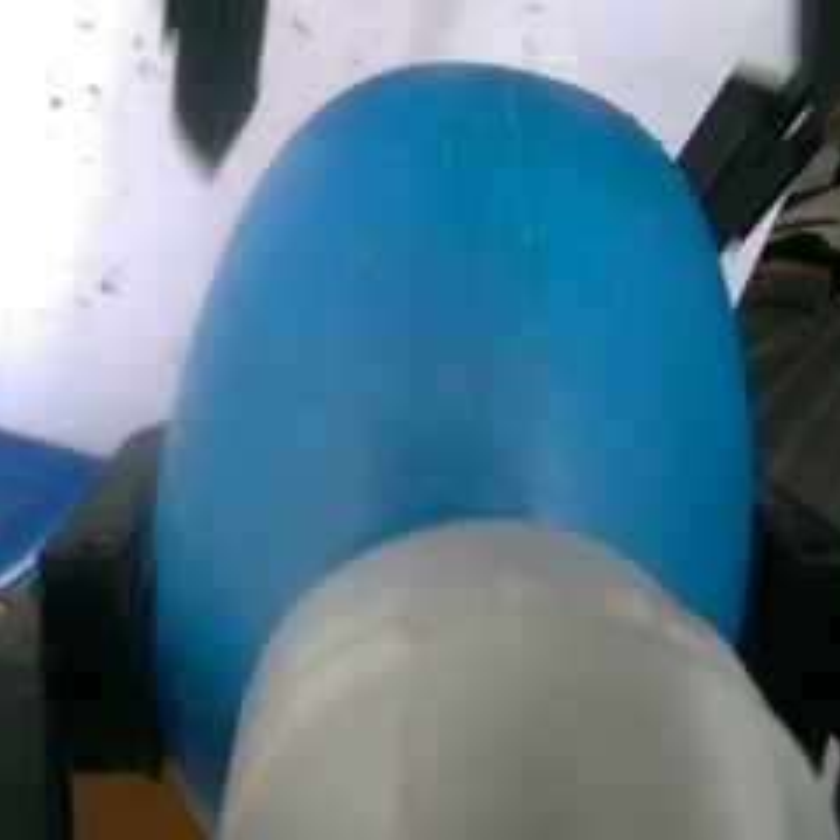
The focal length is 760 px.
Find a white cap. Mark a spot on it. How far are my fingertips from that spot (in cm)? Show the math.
Where the fingertips would meet: pixel (405, 471), depth: about 11.4 cm
White cap: pixel (495, 694), depth: about 5.2 cm
Forward = object depth - fingertip depth = 5.2 - 11.4 = -6.2 cm
Right of the fingertips: about 0.1 cm
Down from the fingertips: about 1.1 cm
Straight-line distance = sqrt(forward^2 + right^2 + down^2) = sqrt((-6.2)^2 + 0.1^2 + 1.1^2) = 6.3 cm
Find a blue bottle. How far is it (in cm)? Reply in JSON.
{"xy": [467, 358], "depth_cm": 7.3}
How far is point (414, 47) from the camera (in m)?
0.294
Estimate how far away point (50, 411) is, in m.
0.350
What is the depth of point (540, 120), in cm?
8.4
